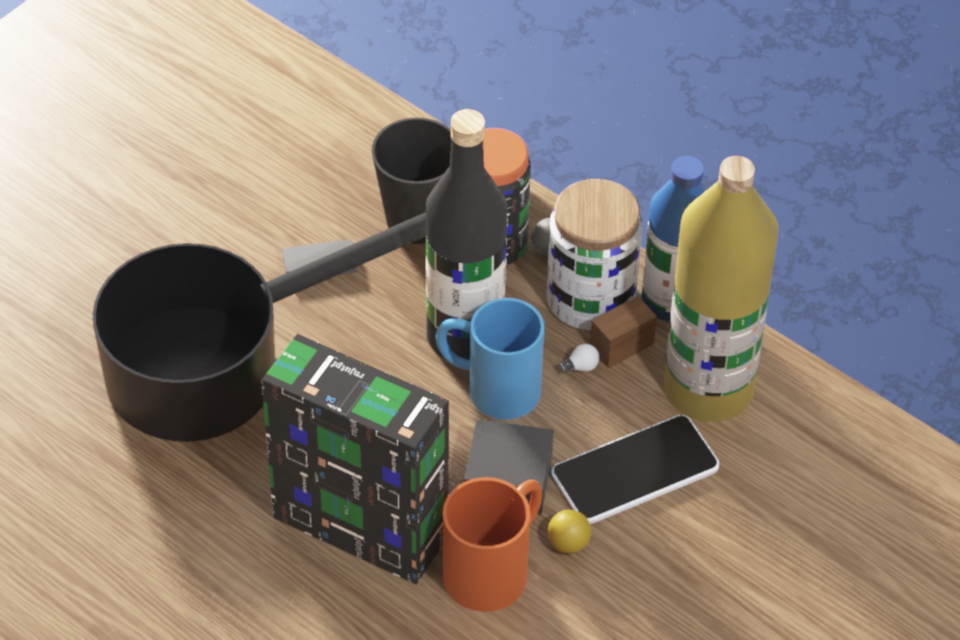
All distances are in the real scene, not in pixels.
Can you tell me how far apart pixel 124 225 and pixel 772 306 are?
3.471ft

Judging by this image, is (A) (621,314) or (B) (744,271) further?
(A) (621,314)

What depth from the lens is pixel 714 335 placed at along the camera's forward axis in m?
2.424

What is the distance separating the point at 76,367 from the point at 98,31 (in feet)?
1.515

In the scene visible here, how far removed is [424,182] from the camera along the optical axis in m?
2.573

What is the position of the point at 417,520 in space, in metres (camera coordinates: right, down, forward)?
(-0.055, 0.177, 2.328)

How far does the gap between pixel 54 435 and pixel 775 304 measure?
122.0cm

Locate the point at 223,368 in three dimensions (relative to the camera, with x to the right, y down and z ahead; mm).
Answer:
(-249, 47, 2554)

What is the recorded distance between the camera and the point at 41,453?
8.175 ft

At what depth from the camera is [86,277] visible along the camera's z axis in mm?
2629

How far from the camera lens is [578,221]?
98.63 inches

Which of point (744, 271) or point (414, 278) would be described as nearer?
point (744, 271)

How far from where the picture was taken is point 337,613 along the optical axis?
238.3 cm

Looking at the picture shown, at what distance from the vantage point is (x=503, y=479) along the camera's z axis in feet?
7.973

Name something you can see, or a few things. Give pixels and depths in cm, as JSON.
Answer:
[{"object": "bottle", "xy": [464, 236], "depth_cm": 242.2}, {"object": "box", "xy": [357, 457], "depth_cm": 229.7}]

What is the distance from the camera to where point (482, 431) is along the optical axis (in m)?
2.465

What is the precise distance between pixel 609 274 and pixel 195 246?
399mm

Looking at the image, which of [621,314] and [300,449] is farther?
[621,314]
